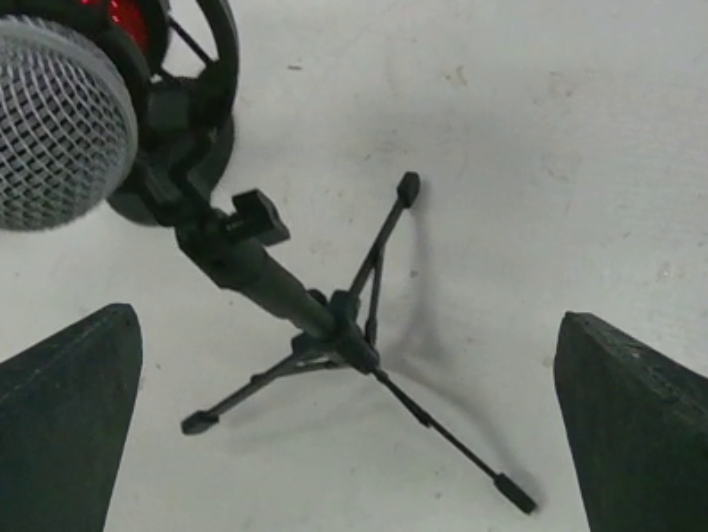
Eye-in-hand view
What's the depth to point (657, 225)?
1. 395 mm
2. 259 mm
1.
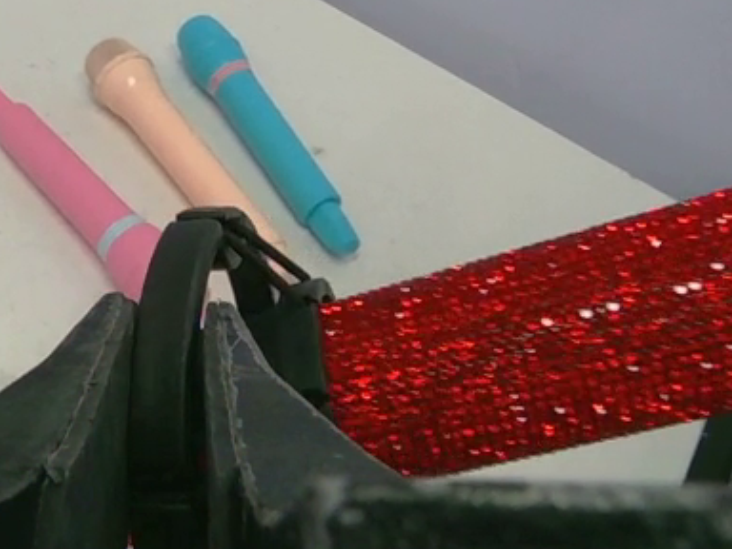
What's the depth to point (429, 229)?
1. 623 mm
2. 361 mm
1.
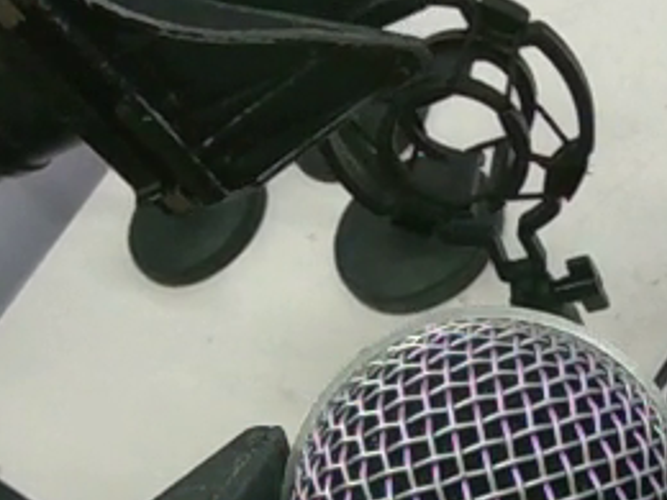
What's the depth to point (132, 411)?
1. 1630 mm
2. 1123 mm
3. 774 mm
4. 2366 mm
3.
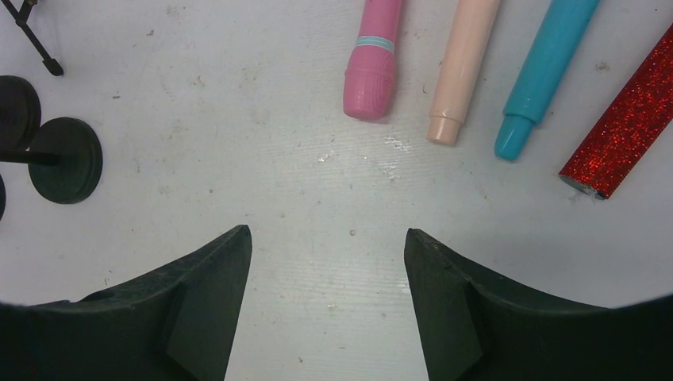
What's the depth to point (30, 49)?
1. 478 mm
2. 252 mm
1.
